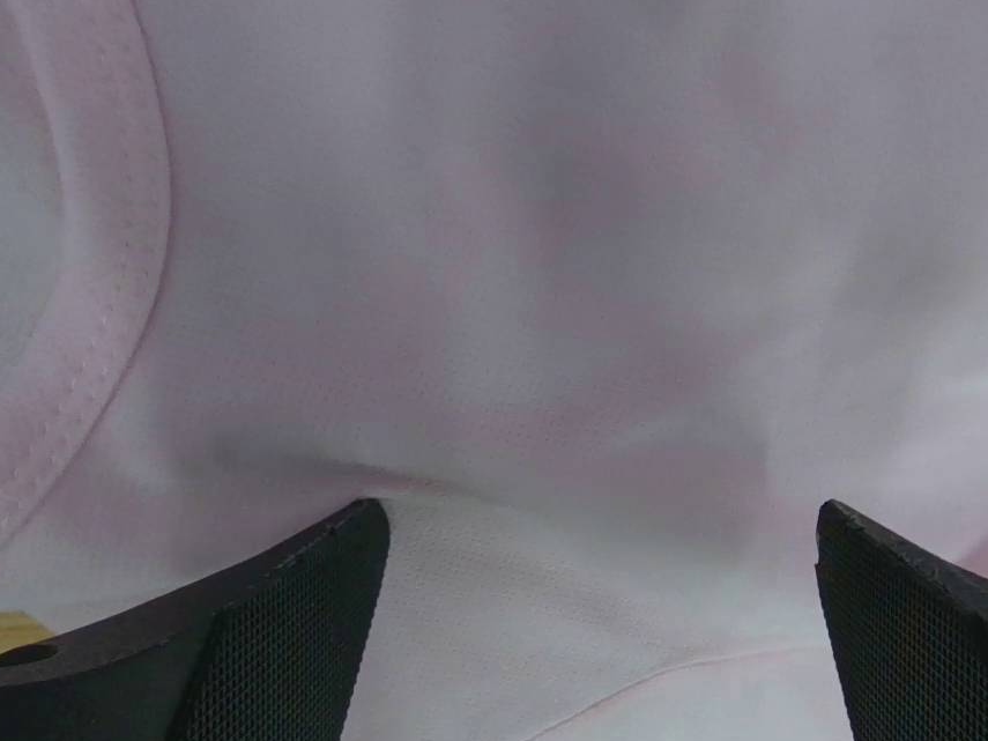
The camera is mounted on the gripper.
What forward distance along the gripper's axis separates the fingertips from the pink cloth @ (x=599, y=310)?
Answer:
0.026 metres
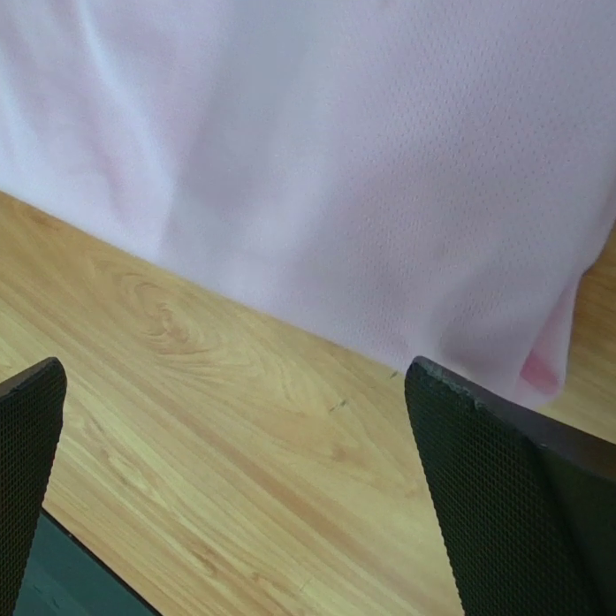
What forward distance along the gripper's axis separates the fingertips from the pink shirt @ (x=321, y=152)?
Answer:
0.056 metres
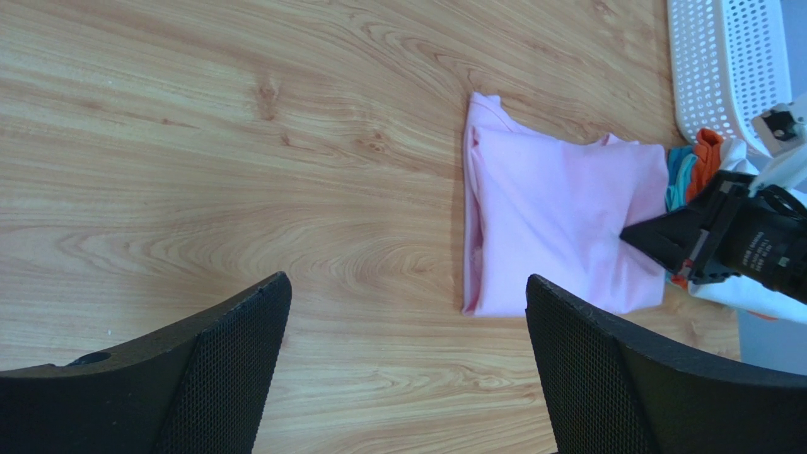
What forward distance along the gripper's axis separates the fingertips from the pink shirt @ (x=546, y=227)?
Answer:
0.186 metres
